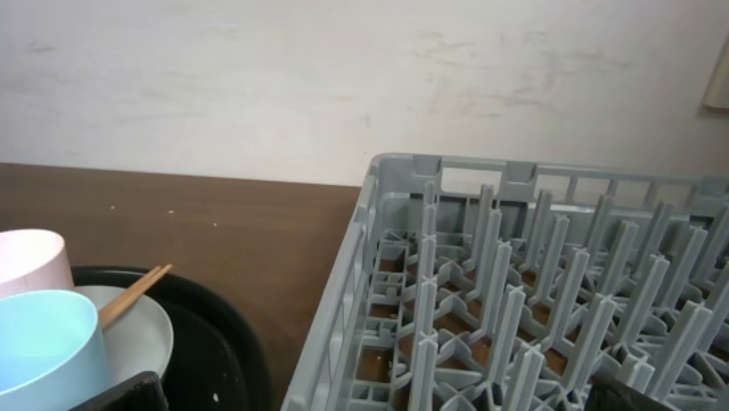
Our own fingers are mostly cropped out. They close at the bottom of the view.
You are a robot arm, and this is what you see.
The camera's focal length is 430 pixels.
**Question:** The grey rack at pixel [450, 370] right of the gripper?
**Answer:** yes

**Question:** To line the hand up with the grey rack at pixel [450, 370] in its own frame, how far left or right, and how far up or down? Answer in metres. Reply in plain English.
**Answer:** The in-plane displacement from the gripper axis to the grey rack at pixel [450, 370] amounts to 0.056 m right and 0.139 m down.

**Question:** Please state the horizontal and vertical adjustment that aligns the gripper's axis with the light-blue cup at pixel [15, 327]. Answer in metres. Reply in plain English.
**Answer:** It's 0.203 m left and 0.076 m down in the gripper's frame.

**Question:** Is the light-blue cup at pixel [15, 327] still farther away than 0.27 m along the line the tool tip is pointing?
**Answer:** no

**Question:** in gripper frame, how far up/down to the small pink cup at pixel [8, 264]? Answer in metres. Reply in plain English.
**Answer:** In gripper coordinates, the vertical correction needed to align with the small pink cup at pixel [8, 264] is 0.071 m down.

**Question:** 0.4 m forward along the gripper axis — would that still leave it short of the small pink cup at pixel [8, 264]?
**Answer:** no

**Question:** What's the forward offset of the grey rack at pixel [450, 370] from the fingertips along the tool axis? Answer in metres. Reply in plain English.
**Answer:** Approximately 0.166 m.

